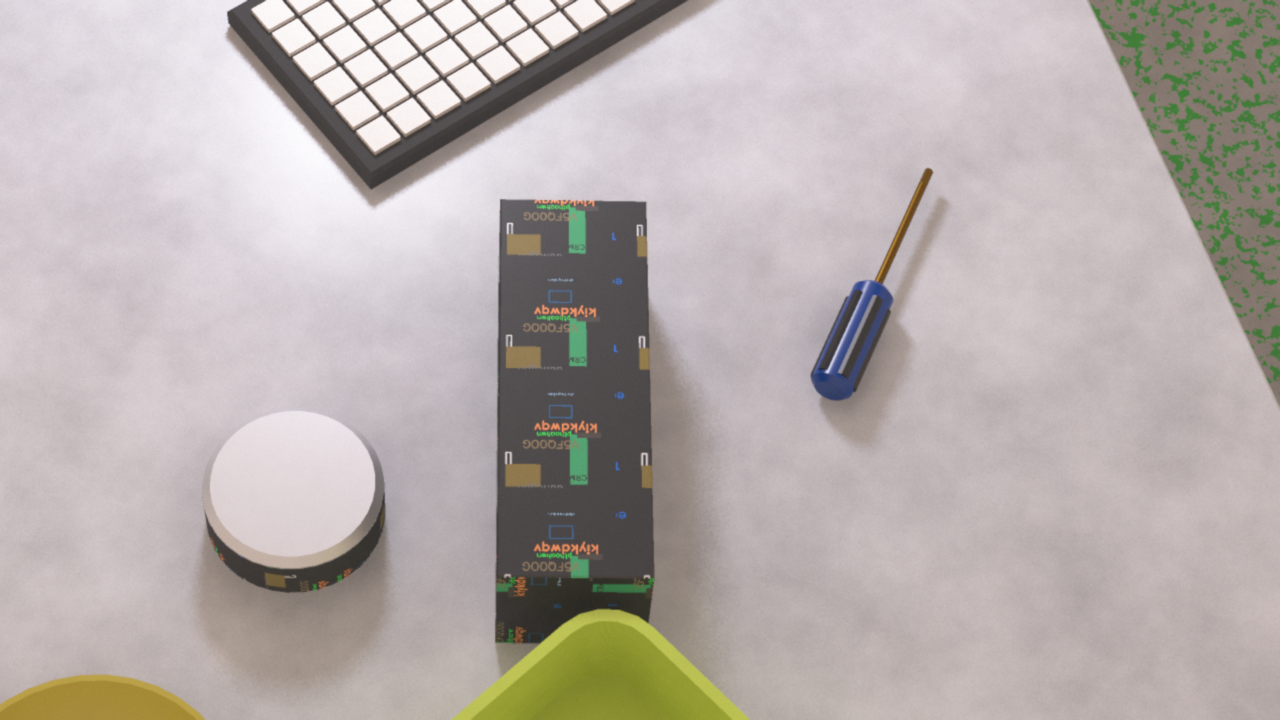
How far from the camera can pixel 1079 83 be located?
5.045 ft

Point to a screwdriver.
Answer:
(860, 321)

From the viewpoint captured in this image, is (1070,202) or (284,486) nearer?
(284,486)

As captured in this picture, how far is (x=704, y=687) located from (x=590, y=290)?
206mm

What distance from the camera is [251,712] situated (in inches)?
52.43

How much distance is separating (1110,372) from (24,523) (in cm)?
53.8

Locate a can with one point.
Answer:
(294, 500)

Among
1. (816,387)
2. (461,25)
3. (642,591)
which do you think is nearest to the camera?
(642,591)

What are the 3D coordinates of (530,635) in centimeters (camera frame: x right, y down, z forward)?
(-5.1, 12.8, 134.8)

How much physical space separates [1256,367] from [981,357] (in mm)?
139

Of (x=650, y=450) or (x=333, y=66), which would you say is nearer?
(x=650, y=450)

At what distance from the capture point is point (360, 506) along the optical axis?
1349 mm

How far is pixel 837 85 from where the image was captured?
152.9 centimetres

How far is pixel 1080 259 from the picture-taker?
1.48 meters

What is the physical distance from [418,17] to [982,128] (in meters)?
0.30

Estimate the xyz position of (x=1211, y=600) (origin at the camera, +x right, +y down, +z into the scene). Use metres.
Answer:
(0.274, 0.115, 1.387)

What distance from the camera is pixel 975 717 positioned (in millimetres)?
1350

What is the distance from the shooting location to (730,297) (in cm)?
145.9

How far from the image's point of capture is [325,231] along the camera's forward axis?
1466 mm
